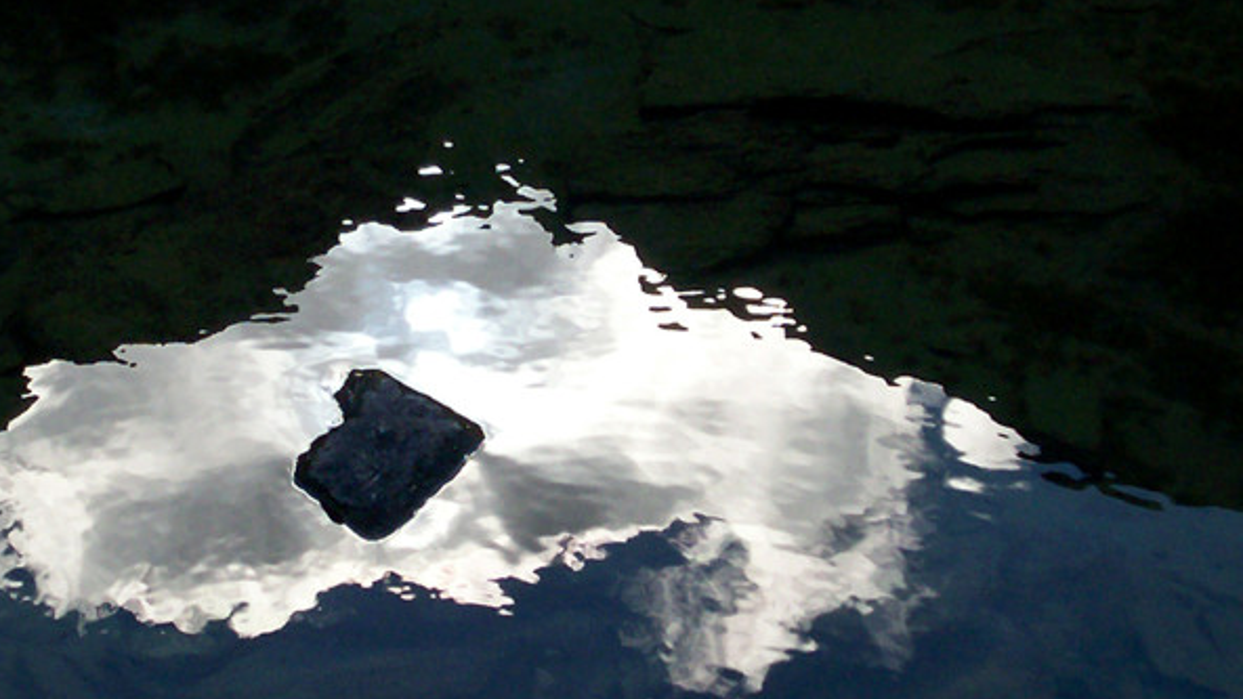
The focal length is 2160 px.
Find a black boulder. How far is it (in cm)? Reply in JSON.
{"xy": [385, 454], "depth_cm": 294.1}
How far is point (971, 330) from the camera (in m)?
3.160
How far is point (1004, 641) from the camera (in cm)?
275.5
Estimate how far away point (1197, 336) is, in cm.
313.0
